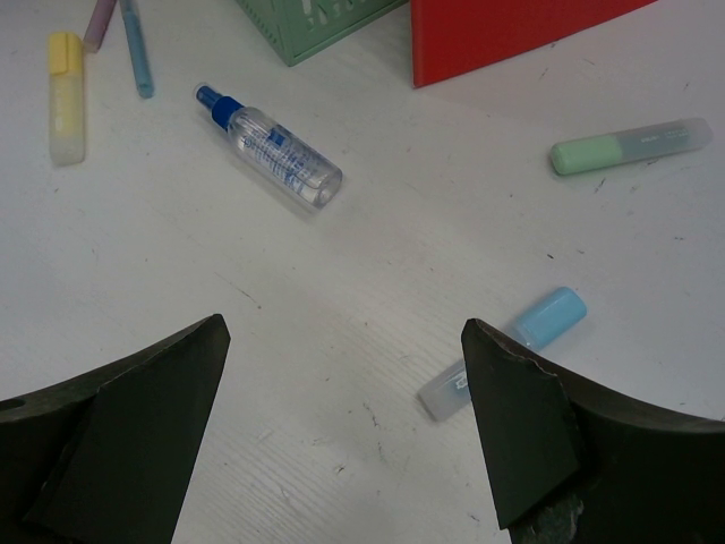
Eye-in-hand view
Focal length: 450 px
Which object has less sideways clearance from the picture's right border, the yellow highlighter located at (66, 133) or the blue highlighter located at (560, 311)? The blue highlighter.
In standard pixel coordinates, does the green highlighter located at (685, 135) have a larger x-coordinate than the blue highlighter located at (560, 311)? Yes.
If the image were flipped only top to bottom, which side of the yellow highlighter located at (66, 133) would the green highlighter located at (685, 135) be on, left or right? Right.
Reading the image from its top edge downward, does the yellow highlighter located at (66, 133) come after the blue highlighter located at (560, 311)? No.
